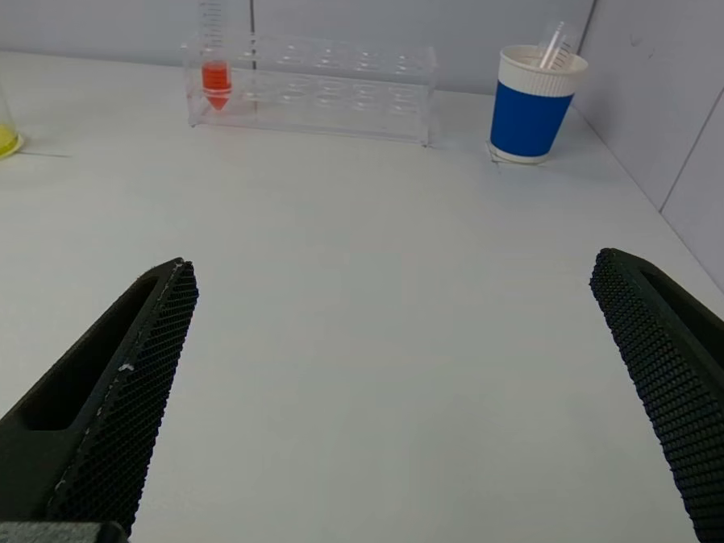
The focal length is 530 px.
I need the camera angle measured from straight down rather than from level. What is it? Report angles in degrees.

About 53 deg

